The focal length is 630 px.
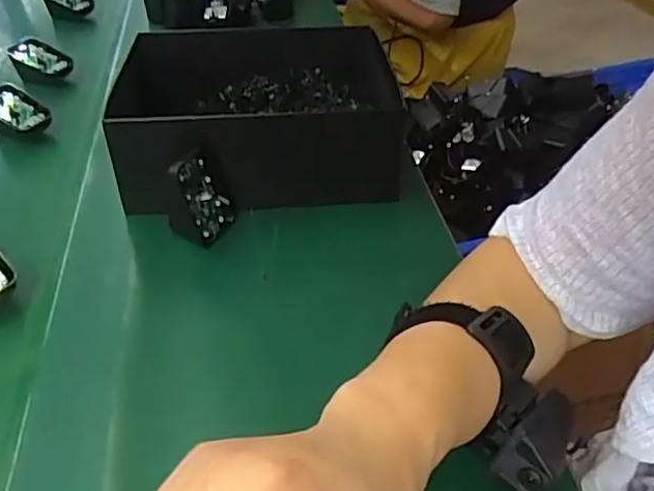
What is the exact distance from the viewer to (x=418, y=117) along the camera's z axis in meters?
0.873

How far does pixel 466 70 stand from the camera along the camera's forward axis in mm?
1010

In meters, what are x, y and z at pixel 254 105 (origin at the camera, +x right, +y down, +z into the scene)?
(-0.070, -0.135, 0.605)

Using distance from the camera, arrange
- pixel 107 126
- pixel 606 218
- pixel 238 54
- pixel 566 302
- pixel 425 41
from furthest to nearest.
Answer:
pixel 425 41 → pixel 238 54 → pixel 107 126 → pixel 566 302 → pixel 606 218

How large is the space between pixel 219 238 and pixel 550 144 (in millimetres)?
501

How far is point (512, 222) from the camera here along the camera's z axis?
0.367 m

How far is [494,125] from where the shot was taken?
2.722 feet

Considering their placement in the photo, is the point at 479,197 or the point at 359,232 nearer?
the point at 359,232

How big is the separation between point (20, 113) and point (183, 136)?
0.244 metres

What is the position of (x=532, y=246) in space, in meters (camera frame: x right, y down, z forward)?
(0.112, 0.000, 0.344)

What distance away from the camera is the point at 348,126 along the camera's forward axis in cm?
48.5

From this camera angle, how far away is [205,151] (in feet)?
1.561

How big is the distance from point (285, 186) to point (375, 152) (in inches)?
3.06

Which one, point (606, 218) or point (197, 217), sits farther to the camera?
point (197, 217)

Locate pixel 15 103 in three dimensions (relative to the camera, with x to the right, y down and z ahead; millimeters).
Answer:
(-308, -141, 623)

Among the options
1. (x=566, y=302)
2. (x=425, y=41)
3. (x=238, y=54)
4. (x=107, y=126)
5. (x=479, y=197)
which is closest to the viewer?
(x=566, y=302)

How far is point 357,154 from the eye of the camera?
0.503m

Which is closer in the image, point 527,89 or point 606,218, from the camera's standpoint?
point 606,218

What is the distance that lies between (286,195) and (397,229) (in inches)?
3.73

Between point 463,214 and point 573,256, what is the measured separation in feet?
1.620

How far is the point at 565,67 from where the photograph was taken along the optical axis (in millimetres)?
2342

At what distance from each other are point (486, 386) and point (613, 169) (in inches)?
4.61

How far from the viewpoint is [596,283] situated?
0.326 m
